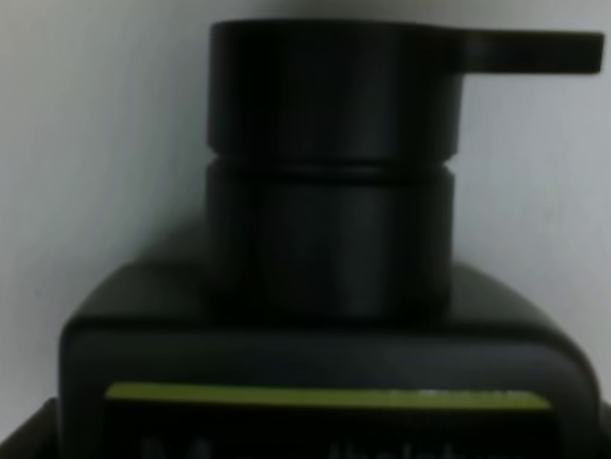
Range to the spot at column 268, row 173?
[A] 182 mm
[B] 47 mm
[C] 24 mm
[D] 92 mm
[D] 92 mm
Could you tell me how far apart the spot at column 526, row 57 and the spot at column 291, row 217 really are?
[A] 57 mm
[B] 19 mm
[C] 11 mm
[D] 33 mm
[D] 33 mm
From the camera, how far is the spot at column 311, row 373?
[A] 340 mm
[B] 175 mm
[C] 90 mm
[C] 90 mm
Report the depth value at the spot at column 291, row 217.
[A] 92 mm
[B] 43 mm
[A] 92 mm
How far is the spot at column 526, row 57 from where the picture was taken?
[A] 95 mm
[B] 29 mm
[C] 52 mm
[A] 95 mm
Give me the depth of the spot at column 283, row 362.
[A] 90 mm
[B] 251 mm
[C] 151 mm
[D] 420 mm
[A] 90 mm
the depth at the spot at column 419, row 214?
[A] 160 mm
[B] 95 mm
[B] 95 mm
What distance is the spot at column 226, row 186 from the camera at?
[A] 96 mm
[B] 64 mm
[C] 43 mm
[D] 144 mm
[A] 96 mm
